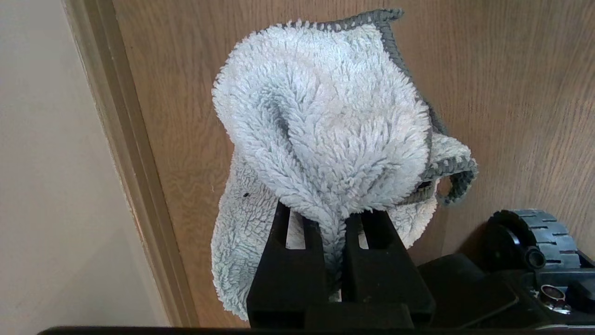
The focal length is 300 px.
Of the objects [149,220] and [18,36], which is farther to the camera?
[149,220]

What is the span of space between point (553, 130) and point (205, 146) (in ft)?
1.736

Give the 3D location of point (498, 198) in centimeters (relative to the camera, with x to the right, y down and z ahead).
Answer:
(33.3, 4.4, 50.4)

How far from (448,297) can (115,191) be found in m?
0.474

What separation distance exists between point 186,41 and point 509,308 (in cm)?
50.3

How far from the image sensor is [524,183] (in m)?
0.491

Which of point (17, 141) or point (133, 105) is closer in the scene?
point (17, 141)

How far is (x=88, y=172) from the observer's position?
1.214 feet

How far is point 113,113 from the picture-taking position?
0.399 meters

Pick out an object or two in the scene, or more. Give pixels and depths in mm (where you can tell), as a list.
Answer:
- fluffy pale grey-white cloth [325, 130]
- base wheel [534, 237]: 417 mm

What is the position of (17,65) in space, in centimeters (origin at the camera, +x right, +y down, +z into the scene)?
(-26.3, -10.0, 28.0)

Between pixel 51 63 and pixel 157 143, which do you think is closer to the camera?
pixel 51 63

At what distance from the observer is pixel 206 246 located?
1.842 feet

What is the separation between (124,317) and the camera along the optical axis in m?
0.452

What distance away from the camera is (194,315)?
64.4cm

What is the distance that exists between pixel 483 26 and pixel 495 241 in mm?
322

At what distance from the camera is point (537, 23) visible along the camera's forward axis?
0.396m

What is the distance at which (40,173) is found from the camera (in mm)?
306
